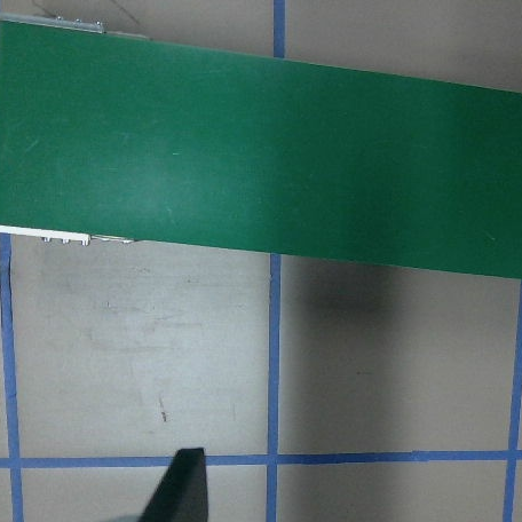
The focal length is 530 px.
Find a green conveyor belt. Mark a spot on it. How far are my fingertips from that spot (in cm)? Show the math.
Where the fingertips would meet: at (363, 457), depth ~ 16.0 cm
Green conveyor belt: at (132, 139), depth ~ 40.5 cm
Ahead = object depth - fingertip depth = 40.5 - 16.0 = 24.5 cm
Right of the fingertips ~ -15.9 cm
Down from the fingertips ~ -15.5 cm
Distance = sqrt(ahead**2 + right**2 + down**2) = sqrt(24.5**2 + (-15.9)**2 + (-15.5)**2) = 33.1 cm
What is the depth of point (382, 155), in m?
0.424
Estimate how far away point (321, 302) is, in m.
0.501
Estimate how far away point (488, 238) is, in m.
0.437
